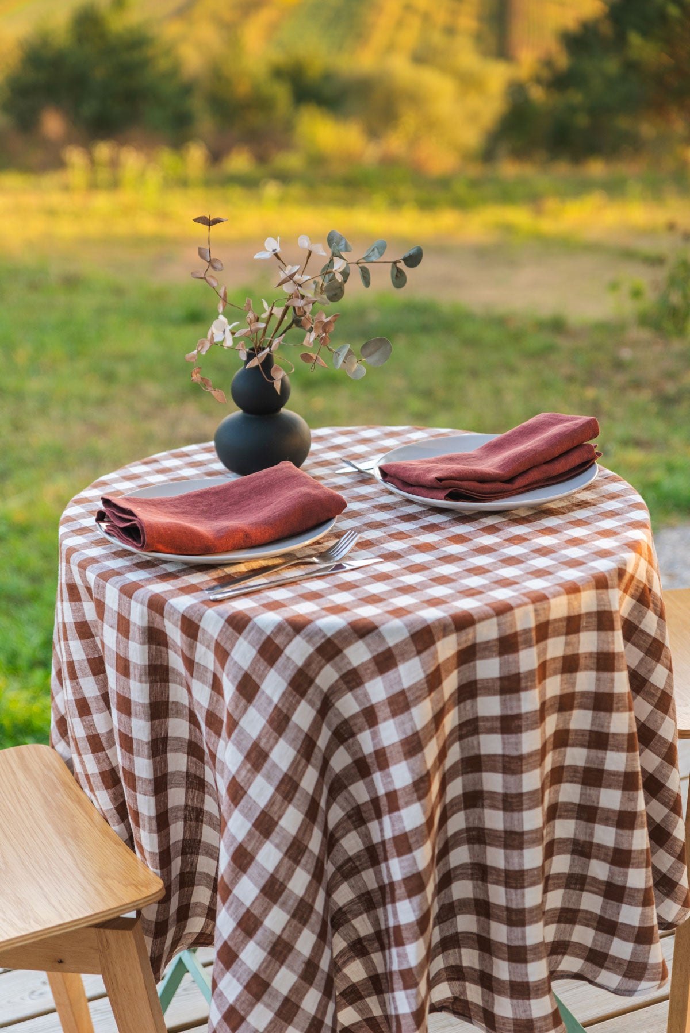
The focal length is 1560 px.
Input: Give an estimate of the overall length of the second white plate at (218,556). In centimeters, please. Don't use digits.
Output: Twenty-six centimetres.
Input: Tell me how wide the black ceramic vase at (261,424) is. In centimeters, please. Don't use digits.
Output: Eleven centimetres.
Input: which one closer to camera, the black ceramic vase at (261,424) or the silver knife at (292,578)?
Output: The silver knife.
